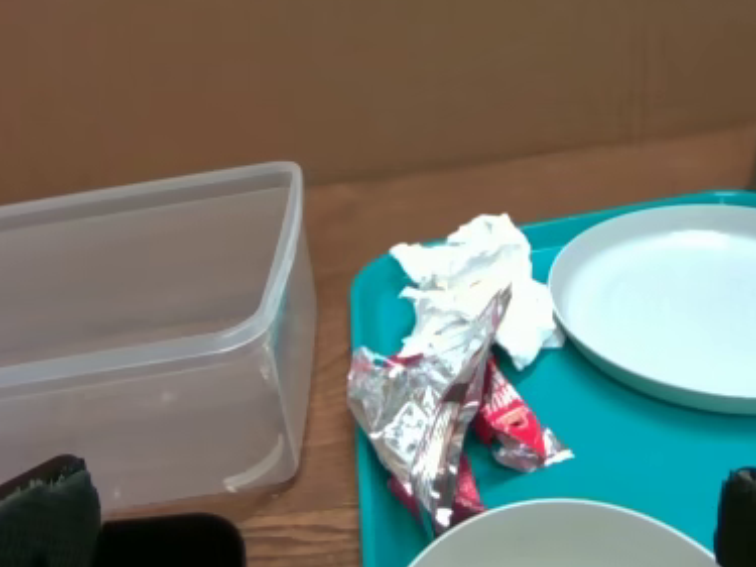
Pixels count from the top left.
What planar move lines the claw up with the bowl at pixel x=575, y=557, no forward motion in m? right: 0.058 metres, then down: 0.120 metres
Quick one: lateral offset from the jaws to the foil wrapper at pixel x=414, y=392 in m? right: 0.003 metres
I need the approach-axis distance from the fingertips to the bowl at pixel x=575, y=557. (in m) around 0.087 metres
